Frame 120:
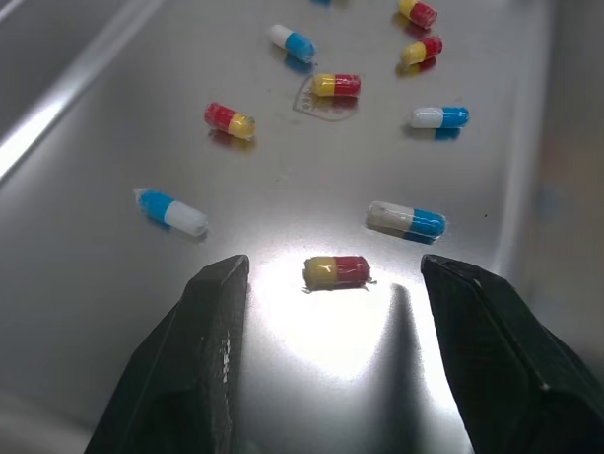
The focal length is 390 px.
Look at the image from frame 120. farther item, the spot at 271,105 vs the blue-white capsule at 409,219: The spot at 271,105
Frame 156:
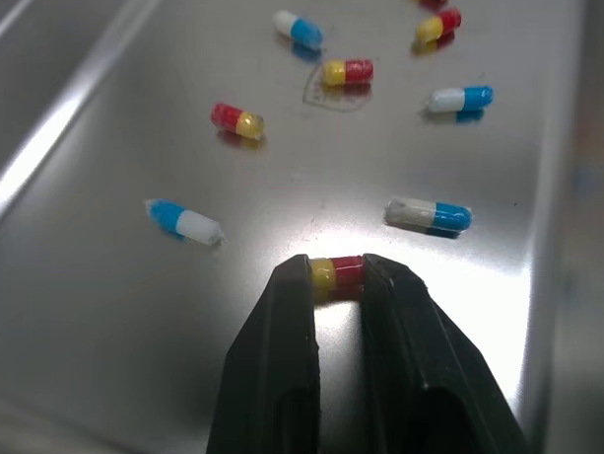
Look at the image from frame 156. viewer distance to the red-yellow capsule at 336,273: 10.2 centimeters
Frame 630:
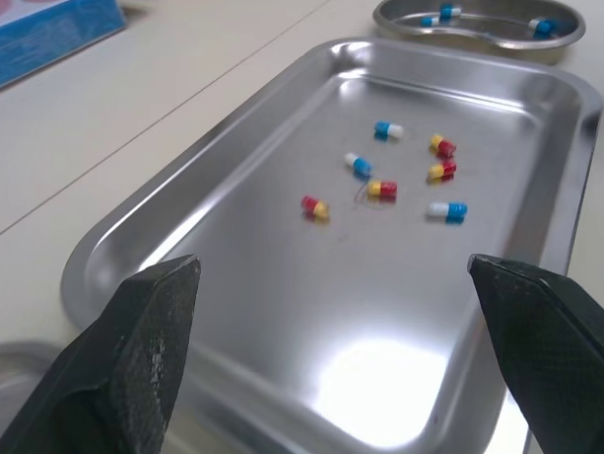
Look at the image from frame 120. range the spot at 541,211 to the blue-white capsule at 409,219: 4.1 centimeters
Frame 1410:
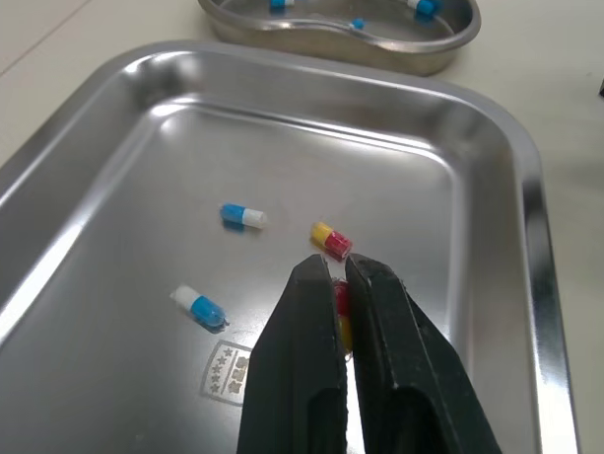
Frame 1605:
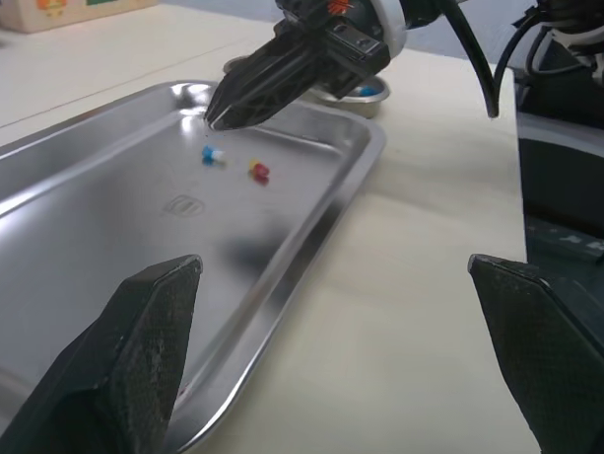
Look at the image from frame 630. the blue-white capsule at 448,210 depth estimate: 21.7 centimeters
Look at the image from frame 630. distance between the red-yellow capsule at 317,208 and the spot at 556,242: 12.0 centimeters
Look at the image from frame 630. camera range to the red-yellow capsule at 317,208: 22.5 centimeters
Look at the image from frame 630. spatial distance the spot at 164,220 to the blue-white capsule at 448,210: 15.8 centimeters
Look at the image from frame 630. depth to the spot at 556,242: 17.4 centimeters
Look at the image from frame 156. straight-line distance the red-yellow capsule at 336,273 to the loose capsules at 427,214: 3.2 centimeters
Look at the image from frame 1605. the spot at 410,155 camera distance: 33.4 centimeters
